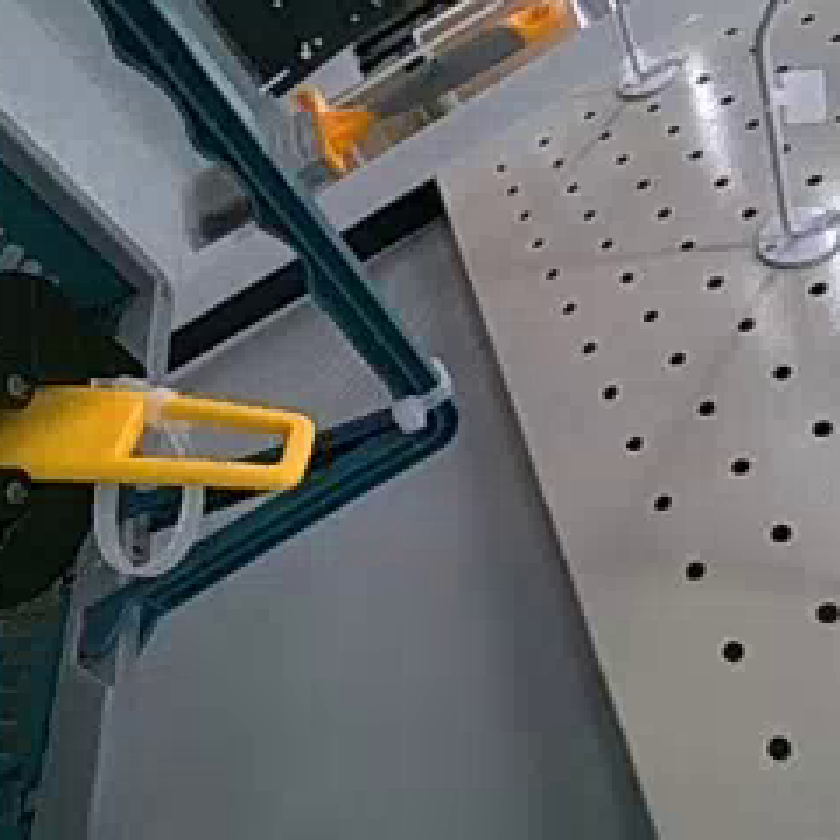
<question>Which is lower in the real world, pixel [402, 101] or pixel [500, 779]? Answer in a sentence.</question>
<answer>It's pixel [500, 779].</answer>
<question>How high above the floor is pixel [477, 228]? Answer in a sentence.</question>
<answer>It's 30mm up.</answer>
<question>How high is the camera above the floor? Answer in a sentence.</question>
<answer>The camera is at 264mm.</answer>
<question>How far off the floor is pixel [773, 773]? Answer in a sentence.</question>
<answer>It's 35mm up.</answer>
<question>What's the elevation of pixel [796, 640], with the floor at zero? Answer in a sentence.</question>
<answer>Its height is 35mm.</answer>
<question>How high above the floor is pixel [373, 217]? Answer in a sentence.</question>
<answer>It's 24mm up.</answer>
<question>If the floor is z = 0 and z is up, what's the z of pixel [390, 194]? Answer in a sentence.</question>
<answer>Its height is 28mm.</answer>
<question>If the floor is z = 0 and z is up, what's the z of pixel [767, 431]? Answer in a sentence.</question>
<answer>It's 34mm up.</answer>
